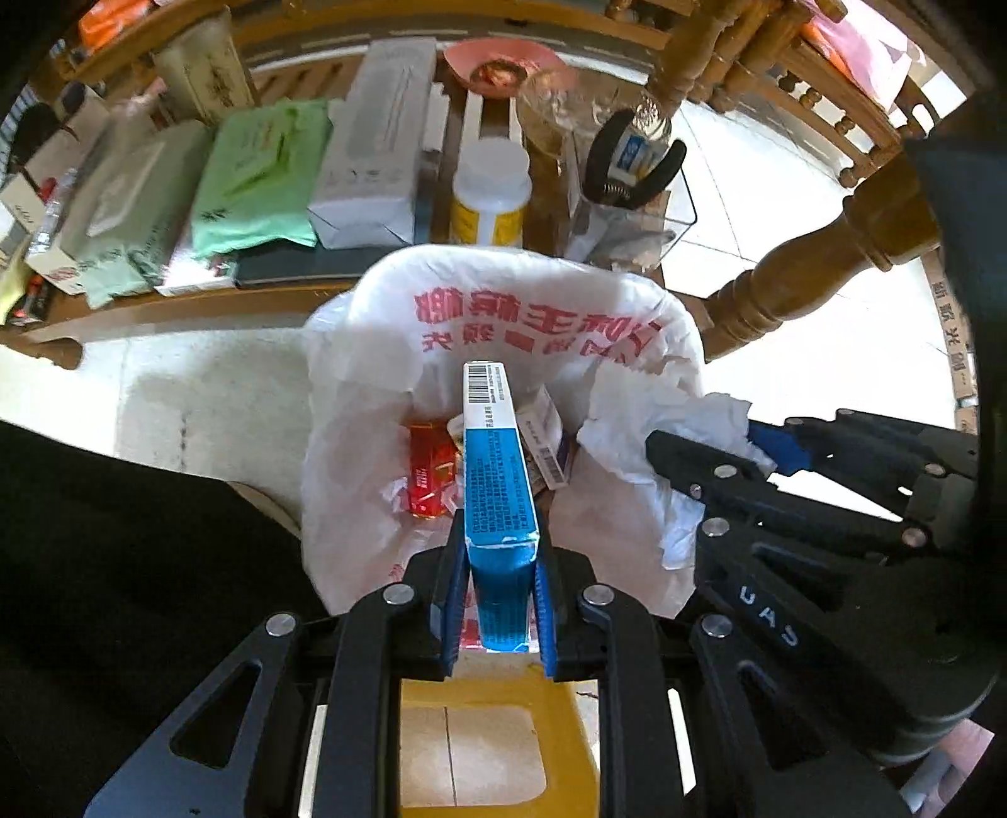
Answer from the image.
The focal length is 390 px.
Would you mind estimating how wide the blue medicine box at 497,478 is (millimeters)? Around 18 mm, I'd say.
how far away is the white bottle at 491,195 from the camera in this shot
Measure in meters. The camera is 0.195 m from the white bottle at 491,195.
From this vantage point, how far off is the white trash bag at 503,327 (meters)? Somewhere near 0.285 m.
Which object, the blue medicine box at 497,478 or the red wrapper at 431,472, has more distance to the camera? Looks like the red wrapper.
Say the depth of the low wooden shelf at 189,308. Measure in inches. It's about 9.6 in away.
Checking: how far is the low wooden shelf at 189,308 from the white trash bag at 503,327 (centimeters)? Estimated: 27.9 cm.
